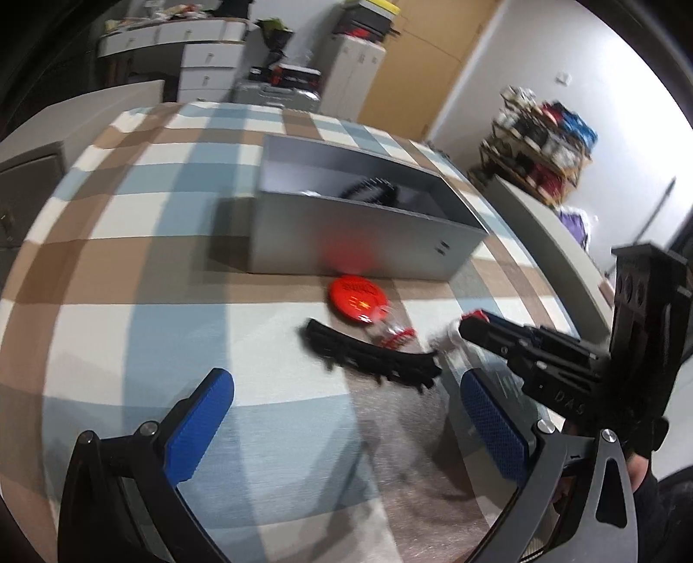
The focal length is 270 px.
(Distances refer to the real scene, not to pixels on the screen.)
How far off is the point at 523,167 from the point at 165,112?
1687mm

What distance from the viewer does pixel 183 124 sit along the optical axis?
0.934ft

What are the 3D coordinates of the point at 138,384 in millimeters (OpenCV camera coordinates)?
(-108, 46, 101)

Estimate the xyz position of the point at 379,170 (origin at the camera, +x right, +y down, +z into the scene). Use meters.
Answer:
(0.030, -0.119, 0.232)

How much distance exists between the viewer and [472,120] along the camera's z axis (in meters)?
1.699

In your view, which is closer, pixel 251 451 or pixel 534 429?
pixel 534 429

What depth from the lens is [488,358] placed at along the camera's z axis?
0.199 metres

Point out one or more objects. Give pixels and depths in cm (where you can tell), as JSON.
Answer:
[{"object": "black hair clip", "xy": [373, 357], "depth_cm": 15.4}, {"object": "shoe rack", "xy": [546, 143], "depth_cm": 98.2}, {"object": "grey cabinet", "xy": [39, 169]}, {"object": "ring", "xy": [448, 337]}]

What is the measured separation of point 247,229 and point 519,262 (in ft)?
1.246

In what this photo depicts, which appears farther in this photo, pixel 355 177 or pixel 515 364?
pixel 355 177

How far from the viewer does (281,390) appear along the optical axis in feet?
0.432

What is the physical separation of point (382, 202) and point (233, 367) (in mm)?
184

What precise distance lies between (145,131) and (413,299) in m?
0.424

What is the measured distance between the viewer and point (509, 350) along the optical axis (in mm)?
145

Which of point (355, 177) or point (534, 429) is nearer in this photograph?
point (534, 429)

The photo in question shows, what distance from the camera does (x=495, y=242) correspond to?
1.165 ft

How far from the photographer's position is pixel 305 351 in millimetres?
151

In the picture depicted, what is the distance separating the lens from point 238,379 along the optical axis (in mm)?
127
